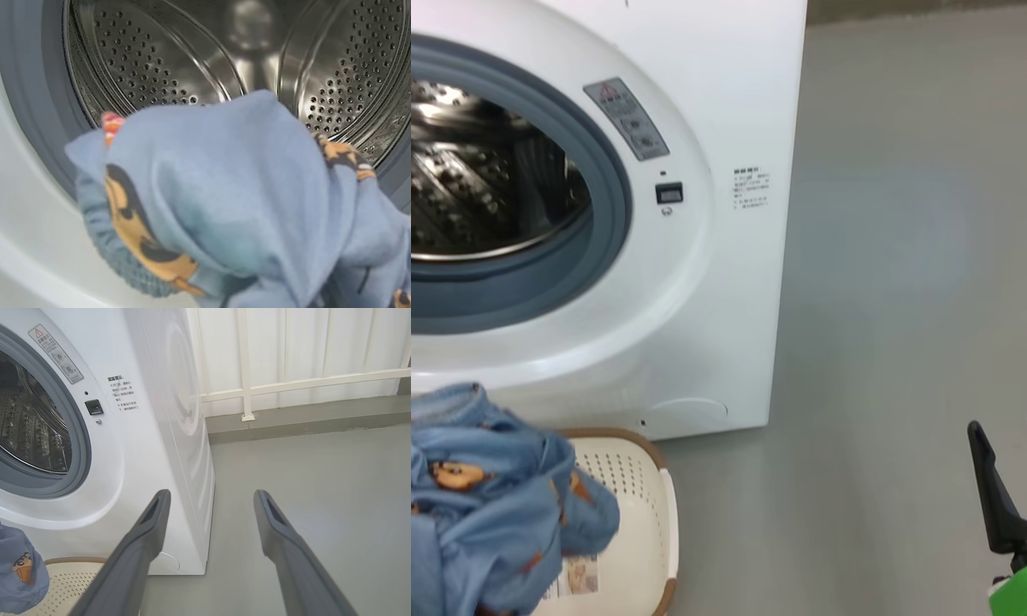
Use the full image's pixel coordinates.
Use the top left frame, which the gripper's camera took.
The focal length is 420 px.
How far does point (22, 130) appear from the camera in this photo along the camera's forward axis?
0.308 metres

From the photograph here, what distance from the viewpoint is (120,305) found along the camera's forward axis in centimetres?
37.4

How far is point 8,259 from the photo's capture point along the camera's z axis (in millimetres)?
346

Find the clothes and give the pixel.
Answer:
(261,224)

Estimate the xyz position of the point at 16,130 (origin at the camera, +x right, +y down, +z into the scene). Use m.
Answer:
(-0.123, -0.014, 0.308)

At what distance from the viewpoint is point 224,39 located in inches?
23.40

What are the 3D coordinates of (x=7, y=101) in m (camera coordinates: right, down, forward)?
(-0.124, -0.032, 0.297)

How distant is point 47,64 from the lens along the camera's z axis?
289 mm

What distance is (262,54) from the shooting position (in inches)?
23.40

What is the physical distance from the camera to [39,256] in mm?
354

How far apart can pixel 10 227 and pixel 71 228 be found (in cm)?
4.3

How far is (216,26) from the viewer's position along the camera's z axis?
0.586 m
